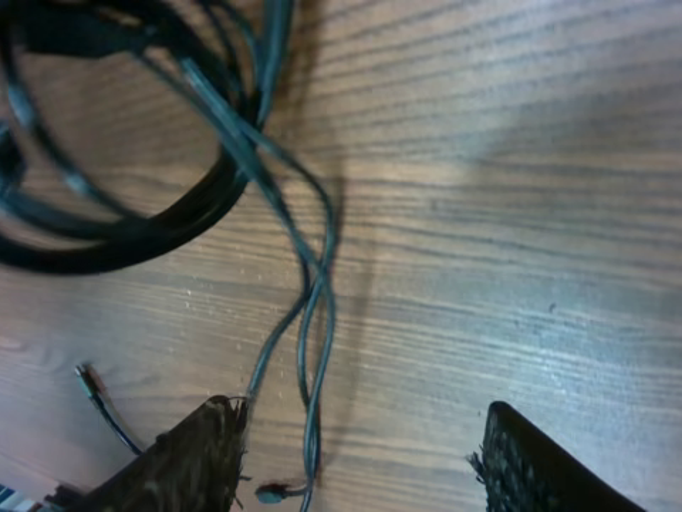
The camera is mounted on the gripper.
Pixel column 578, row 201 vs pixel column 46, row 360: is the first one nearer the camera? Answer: yes
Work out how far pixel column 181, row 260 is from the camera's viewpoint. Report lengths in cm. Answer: 30.2
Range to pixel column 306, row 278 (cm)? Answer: 25.8
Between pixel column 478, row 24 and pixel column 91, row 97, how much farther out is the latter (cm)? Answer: 11.3
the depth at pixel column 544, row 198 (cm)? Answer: 18.3
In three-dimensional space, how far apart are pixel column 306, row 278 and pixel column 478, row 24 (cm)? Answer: 15.1
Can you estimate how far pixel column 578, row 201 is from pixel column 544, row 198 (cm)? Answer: 1.3
